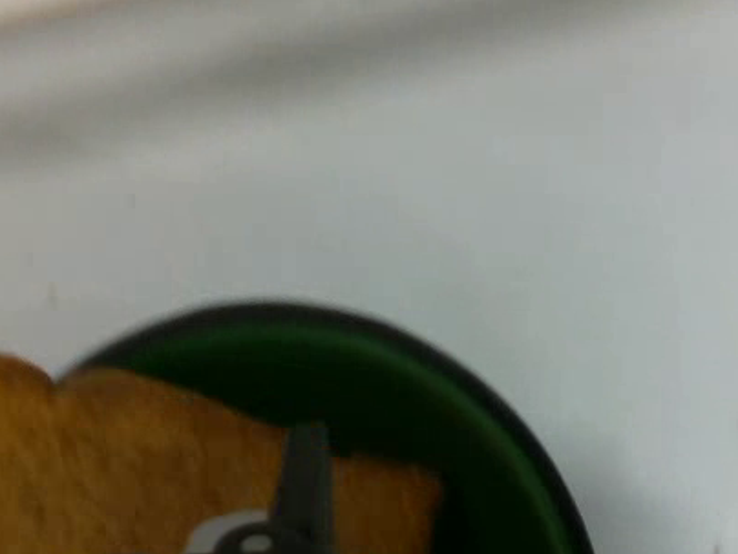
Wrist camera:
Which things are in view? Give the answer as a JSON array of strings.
["bread slice", "round dish", "gripper tip", "tabletop"]

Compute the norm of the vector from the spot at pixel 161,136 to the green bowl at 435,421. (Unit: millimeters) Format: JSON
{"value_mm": 118}

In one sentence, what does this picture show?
A slice of toasted-looking bread sits in a round green dish with a dark rim on a white surface, with a dark gripper tip in front of it.

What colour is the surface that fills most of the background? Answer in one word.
White

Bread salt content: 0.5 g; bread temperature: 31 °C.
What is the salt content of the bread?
The salt content of the bread is 0.5 g.

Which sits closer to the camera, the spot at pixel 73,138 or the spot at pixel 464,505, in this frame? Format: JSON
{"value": "spot at pixel 464,505"}

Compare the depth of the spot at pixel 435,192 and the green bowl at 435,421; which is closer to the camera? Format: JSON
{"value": "green bowl at 435,421"}

